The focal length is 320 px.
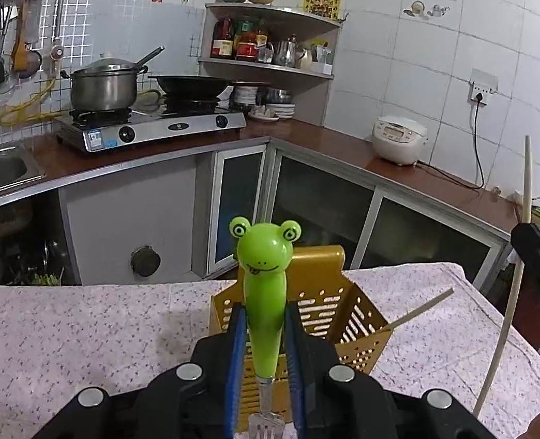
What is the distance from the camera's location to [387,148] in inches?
50.10

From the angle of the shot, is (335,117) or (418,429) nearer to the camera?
(418,429)

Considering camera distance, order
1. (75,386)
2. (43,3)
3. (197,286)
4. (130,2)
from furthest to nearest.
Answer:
(130,2)
(43,3)
(197,286)
(75,386)

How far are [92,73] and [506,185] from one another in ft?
5.917

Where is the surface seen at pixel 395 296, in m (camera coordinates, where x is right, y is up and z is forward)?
(0.214, -0.128, 0.502)

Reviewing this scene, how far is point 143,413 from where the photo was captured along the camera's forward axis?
0.059 m

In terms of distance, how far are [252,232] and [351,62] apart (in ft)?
5.840

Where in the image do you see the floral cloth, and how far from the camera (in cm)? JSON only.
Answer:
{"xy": [32, 370], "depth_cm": 25.7}

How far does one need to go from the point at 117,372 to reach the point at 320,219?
1.164m

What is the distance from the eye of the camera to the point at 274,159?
1391 millimetres

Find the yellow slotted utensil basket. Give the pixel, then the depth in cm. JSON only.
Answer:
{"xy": [350, 323], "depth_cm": 31.7}

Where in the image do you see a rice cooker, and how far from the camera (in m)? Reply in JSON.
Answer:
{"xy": [399, 140], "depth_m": 1.230}

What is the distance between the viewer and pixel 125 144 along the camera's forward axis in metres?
0.896

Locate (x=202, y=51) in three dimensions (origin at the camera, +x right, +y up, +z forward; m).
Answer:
(-0.362, 0.920, 1.551)

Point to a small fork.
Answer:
(265, 437)

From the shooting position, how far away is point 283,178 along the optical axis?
1.427 meters

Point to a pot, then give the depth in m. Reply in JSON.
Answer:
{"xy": [104, 85], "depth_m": 0.865}

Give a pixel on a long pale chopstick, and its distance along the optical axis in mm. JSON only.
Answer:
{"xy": [506, 323], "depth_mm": 173}

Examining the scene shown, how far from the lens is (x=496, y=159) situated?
4.152 ft

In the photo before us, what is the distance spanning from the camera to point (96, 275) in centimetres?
98.0

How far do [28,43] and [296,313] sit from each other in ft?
4.366

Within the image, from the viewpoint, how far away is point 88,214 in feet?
2.872

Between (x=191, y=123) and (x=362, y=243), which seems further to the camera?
(x=362, y=243)
